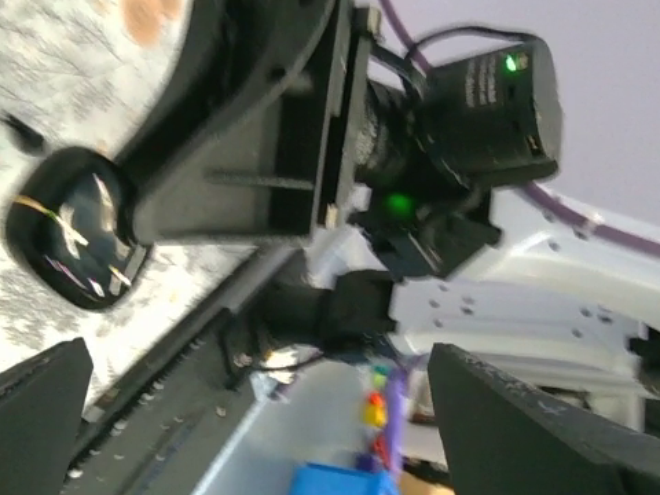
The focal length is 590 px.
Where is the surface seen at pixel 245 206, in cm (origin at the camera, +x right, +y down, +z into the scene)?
(-3.3, -1.5, 22.6)

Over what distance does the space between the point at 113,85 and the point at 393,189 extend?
21.3cm

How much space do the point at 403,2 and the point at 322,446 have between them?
1.908 feet

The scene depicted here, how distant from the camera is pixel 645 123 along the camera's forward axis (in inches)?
28.85

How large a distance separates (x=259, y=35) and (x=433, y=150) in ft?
0.339

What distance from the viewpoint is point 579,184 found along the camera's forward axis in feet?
2.575

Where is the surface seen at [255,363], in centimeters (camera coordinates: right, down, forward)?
(-7.7, 11.8, 59.0)

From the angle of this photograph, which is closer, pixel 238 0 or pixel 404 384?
pixel 238 0

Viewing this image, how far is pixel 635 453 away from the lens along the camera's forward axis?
8.3 cm

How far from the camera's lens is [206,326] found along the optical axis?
0.524m

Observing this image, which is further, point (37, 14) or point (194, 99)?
point (37, 14)

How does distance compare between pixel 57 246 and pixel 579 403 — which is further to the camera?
pixel 579 403

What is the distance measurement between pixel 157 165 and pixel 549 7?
63.0 cm

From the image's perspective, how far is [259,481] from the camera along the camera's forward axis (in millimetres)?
622

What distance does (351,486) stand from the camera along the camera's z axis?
67.2cm

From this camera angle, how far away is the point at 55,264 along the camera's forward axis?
6.56 inches

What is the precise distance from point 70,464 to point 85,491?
26 mm

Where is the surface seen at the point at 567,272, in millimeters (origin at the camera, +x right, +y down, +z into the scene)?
(147, 17, 387)

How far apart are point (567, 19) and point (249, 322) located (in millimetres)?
497

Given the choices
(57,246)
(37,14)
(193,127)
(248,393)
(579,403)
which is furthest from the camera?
(579,403)

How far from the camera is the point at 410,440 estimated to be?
1.163 meters

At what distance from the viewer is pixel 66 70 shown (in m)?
0.366

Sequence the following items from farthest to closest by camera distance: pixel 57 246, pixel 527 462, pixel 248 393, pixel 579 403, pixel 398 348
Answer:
pixel 579 403
pixel 248 393
pixel 398 348
pixel 57 246
pixel 527 462
